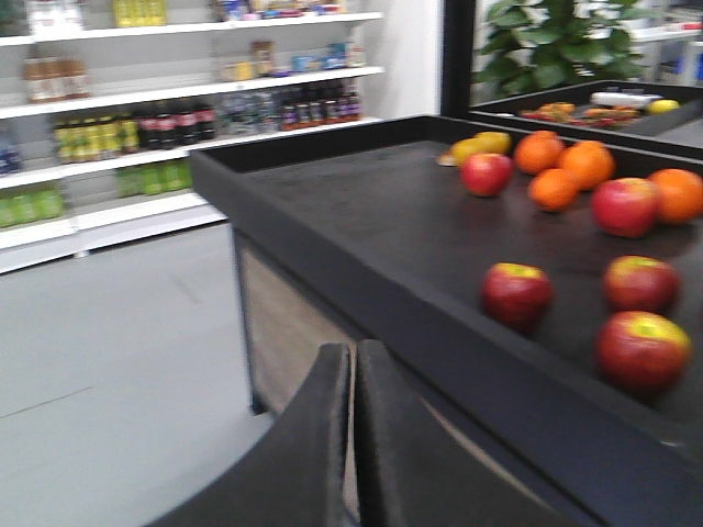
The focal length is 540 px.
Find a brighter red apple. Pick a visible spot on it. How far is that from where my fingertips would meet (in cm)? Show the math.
Where the fingertips would meet: pixel (349, 382), depth ≈ 12.0 cm
Brighter red apple: pixel (626, 202), depth ≈ 81.6 cm
Forward = object depth - fingertip depth = 81.6 - 12.0 = 69.6 cm
Right of the fingertips ≈ 41.4 cm
Down from the fingertips ≈ -9.7 cm
Total distance = √(forward² + right² + down²) = √(69.6² + 41.4² + (-9.7)²) = 81.6 cm
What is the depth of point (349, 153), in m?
1.493
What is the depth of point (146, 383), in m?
1.714
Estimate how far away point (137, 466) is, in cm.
139.6
